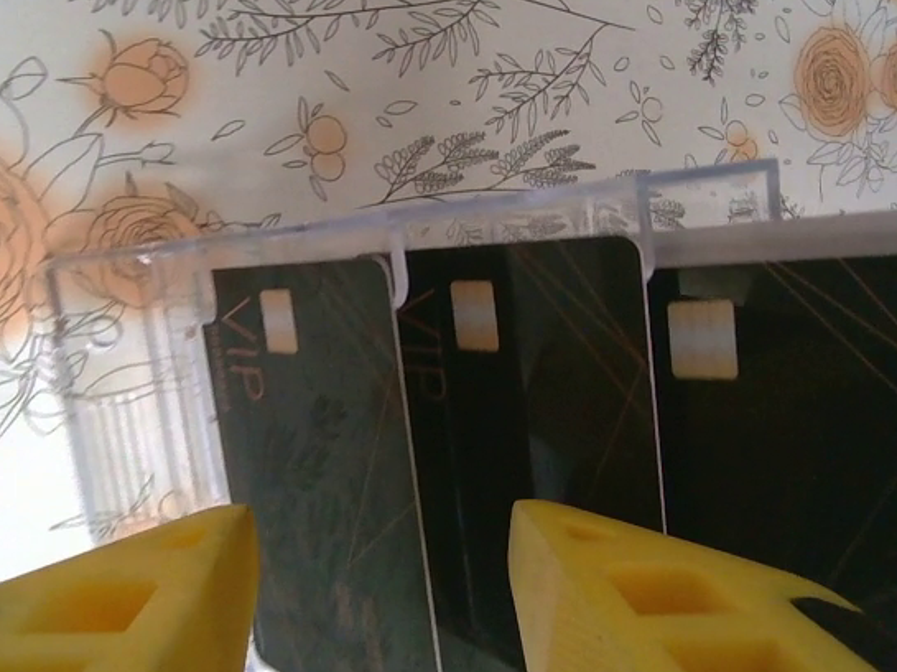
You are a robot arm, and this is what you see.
Q1. Is the black VIP credit card near [308, 386] beyond where the jaws end up after a 4.8 cm advance along their pointing direction? Return a boolean.
A1. false

